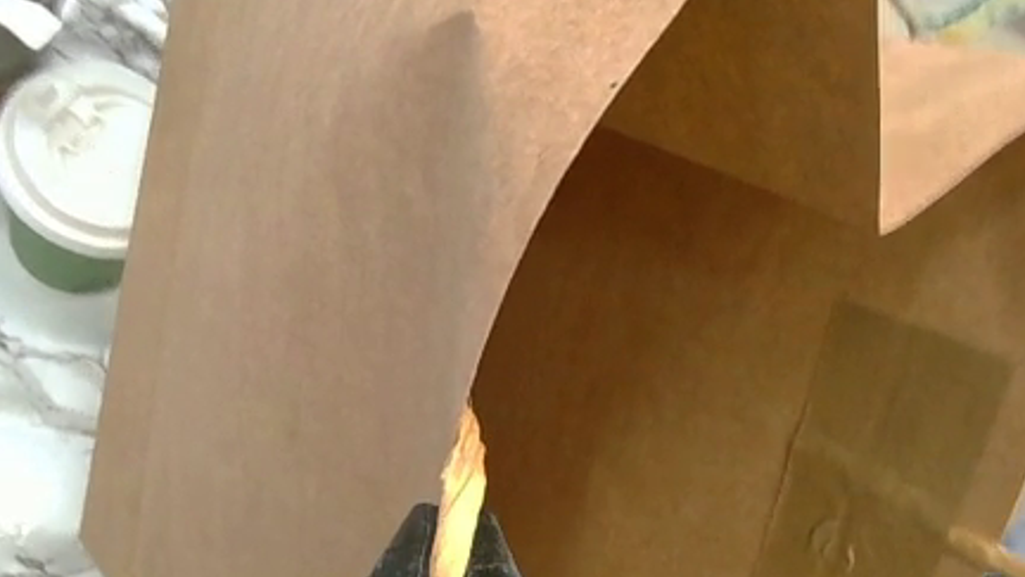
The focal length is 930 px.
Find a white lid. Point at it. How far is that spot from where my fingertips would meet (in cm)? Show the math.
Where the fingertips would meet: at (455, 530), depth ~ 14.9 cm
White lid: at (74, 122), depth ~ 39.7 cm
Forward = object depth - fingertip depth = 39.7 - 14.9 = 24.8 cm
Right of the fingertips ~ -17.5 cm
Down from the fingertips ~ -14.3 cm
Total distance = sqrt(forward**2 + right**2 + down**2) = sqrt(24.8**2 + (-17.5)**2 + (-14.3)**2) = 33.6 cm
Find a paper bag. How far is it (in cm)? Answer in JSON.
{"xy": [539, 122], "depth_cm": 11.3}
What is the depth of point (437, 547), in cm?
12.1
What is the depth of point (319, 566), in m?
0.158
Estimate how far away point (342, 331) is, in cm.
15.6
